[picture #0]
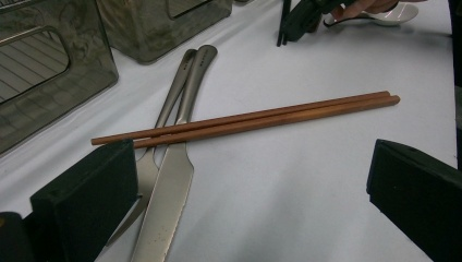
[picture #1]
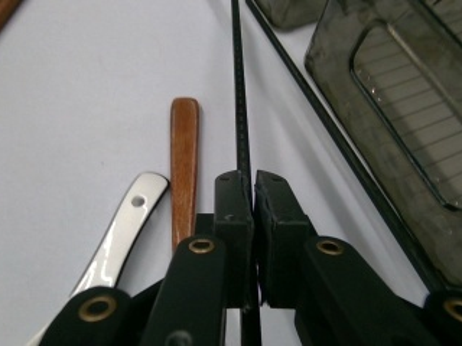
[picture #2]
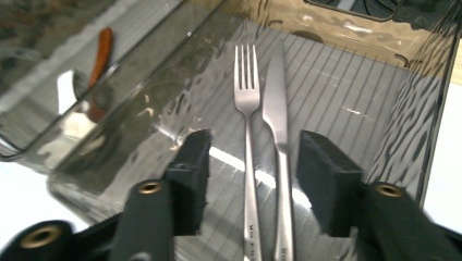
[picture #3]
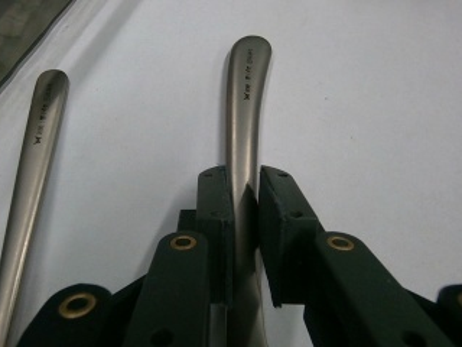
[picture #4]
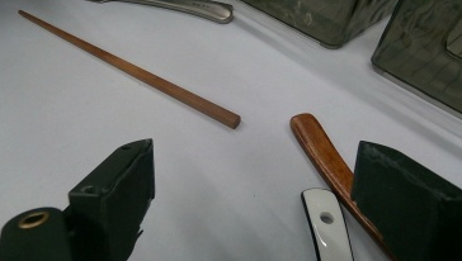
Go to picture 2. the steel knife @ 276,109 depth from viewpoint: 21 cm
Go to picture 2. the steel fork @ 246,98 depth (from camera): 22 cm
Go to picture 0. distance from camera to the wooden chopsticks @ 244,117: 18 cm
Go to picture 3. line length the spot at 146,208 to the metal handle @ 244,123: 5 cm
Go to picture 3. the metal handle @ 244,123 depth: 12 cm
